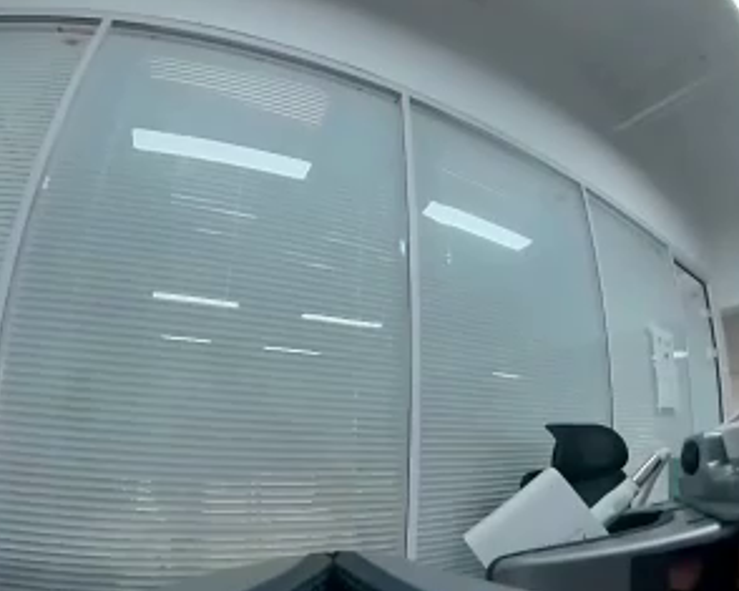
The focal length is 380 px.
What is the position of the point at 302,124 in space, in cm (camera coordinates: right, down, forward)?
(-20.3, -55.4, 119.0)

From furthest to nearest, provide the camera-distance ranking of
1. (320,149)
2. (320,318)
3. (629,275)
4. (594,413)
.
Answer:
(629,275) > (594,413) > (320,149) > (320,318)

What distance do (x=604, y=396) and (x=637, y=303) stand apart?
68.4 cm

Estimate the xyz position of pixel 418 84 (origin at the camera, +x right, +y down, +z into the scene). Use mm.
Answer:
(211, -880, 1533)

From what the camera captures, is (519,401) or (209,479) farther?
(519,401)

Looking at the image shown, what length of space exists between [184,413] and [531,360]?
114.8cm

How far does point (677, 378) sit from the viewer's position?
1940 mm

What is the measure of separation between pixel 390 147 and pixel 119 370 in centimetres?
110.1

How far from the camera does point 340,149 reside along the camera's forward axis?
122.1 centimetres

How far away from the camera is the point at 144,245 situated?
0.854m

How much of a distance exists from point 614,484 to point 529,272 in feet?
2.677

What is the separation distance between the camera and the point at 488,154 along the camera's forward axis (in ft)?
5.170

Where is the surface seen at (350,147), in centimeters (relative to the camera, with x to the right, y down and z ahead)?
(-5.6, -49.0, 124.4)

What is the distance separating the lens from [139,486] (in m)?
0.673

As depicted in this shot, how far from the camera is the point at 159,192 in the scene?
2.998 feet

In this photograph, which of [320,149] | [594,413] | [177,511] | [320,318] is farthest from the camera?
[594,413]

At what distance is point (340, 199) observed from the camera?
115.5cm

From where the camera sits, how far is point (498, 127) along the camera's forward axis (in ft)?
5.552

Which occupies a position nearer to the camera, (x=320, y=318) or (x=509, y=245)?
(x=320, y=318)

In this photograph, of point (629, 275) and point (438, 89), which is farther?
point (629, 275)

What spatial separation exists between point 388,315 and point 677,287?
7.704 feet

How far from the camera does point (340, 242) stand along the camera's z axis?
1106 mm

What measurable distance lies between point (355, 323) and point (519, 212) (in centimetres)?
92.2
